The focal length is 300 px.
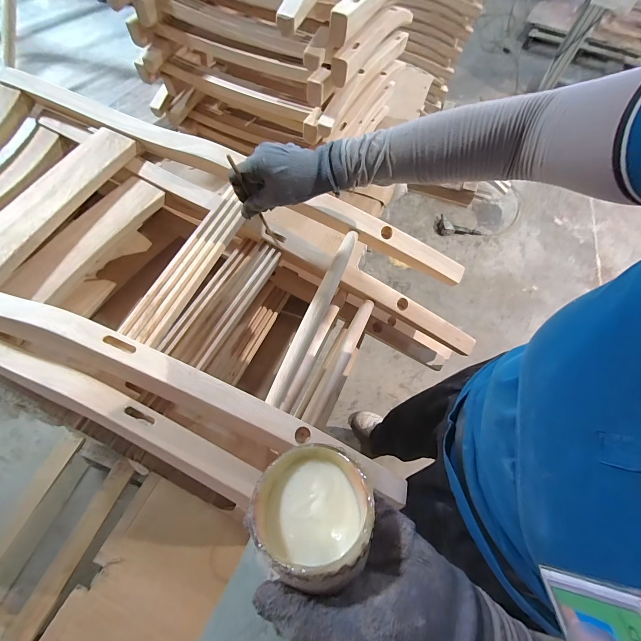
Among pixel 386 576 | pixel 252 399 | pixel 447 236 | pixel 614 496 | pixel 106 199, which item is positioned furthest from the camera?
pixel 447 236

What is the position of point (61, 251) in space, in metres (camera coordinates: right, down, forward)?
(-0.416, -0.110, 0.475)

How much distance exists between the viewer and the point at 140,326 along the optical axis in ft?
1.208

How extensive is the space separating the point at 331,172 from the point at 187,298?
24.7cm

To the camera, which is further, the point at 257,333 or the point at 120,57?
the point at 120,57

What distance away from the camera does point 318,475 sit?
0.228 meters

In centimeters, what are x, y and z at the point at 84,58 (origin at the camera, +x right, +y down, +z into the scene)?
(-80.9, -89.7, 101.2)

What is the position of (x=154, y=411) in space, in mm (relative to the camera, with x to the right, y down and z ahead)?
(-206, 112, 366)

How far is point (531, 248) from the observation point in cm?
182.0

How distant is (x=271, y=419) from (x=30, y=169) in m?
0.657

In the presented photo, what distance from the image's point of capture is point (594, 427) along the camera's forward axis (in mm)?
188

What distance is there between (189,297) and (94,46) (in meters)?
1.308

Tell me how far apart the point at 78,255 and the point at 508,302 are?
175.7cm

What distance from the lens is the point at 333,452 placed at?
0.225 m

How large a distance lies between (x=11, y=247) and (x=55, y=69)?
0.935m

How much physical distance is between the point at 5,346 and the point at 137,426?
8.85 inches

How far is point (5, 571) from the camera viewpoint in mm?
1061

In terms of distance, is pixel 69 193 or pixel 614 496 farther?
pixel 69 193

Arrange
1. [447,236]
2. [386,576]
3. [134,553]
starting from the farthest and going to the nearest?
[447,236], [134,553], [386,576]

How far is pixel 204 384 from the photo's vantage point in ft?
1.122

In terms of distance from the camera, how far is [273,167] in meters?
0.325

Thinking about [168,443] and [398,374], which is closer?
[168,443]

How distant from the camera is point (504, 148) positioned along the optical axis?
0.283 meters
